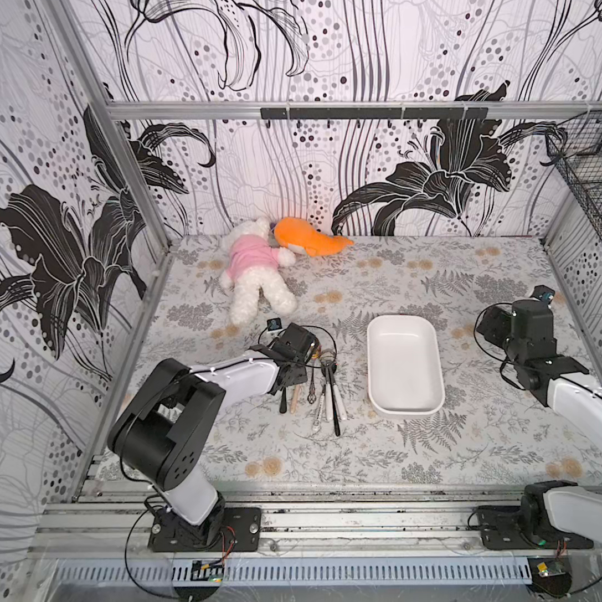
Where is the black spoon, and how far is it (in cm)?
(332, 408), 90.0 cm
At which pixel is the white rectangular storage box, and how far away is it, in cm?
(404, 375), 94.4 cm
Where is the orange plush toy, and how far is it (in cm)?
(295, 232), 116.9 cm
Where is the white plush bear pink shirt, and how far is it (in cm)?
(253, 266), 104.9 cm
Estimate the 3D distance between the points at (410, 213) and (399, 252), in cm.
12.1
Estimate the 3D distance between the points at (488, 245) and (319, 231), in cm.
51.8
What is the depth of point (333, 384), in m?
0.929
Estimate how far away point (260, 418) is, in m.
0.896
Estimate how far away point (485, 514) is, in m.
0.761
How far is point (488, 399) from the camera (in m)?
0.915
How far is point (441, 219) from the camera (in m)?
1.229
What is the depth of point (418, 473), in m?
0.819
